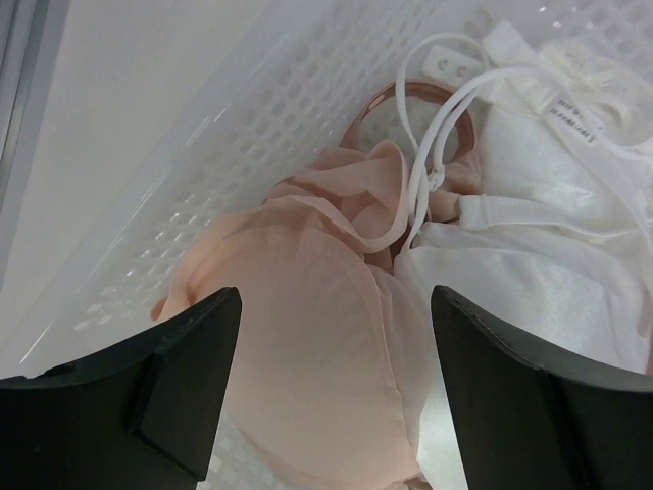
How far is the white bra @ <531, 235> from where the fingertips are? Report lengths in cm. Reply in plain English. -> 10.8 cm, roughly.
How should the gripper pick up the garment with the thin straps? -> Grasp a fold of the fabric gently and lift slowly so the straps don't snag on anything.
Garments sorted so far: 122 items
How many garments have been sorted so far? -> So far, 122 items have been sorted.
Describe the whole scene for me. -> Two dark gripper fingers reach down over a pale plastic container with a perforated pattern. Inside it lie soft garments, one peach and one white, side by side. A pale, plain surface is visible outside the container.
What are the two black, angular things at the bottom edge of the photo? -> The gripper's fingers
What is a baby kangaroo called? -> A joey
